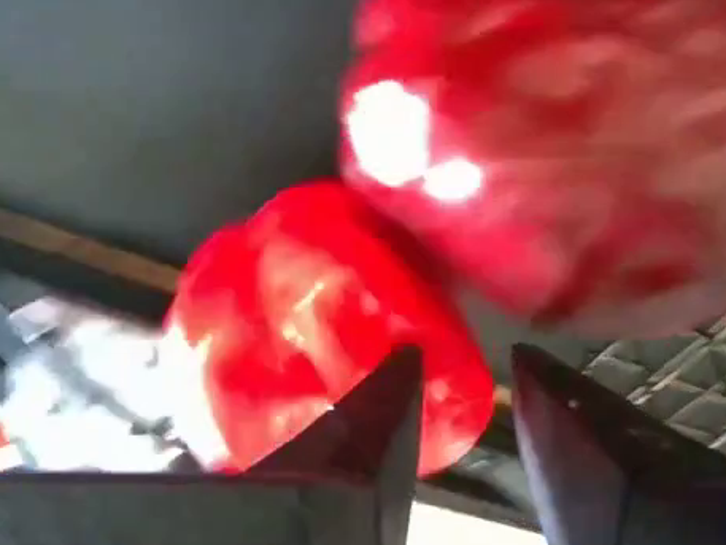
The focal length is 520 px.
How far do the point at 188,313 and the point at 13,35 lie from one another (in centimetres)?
8.3

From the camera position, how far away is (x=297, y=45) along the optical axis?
13.0 cm

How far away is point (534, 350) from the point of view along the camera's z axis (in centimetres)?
9.9

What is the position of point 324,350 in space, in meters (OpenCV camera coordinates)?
(-0.008, 0.017, 0.111)

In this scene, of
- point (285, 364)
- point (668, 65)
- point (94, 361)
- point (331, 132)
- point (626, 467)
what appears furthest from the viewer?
point (94, 361)

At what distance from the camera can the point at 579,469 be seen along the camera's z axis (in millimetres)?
67

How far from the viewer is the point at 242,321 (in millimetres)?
120

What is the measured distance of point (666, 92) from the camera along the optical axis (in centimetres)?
7.7

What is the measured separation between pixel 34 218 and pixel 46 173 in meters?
0.02

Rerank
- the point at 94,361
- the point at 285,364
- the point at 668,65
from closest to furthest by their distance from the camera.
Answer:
the point at 668,65
the point at 285,364
the point at 94,361

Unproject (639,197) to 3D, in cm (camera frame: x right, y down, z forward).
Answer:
(4.7, -1.3, 8.3)

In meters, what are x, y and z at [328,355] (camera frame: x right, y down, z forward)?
(-0.007, 0.018, 0.111)

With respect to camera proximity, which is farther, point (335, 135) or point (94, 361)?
point (94, 361)

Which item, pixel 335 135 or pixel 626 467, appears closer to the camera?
pixel 626 467

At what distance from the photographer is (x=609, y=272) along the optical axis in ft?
0.30

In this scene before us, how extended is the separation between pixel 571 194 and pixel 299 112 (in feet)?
0.27

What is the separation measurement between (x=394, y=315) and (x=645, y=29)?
6.9 centimetres

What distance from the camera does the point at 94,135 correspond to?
0.503ft

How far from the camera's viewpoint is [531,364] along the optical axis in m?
0.09

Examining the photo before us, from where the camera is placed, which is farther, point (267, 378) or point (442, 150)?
point (267, 378)

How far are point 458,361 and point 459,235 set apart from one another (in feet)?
0.10

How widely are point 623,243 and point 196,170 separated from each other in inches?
4.77

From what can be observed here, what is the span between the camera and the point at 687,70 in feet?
0.25
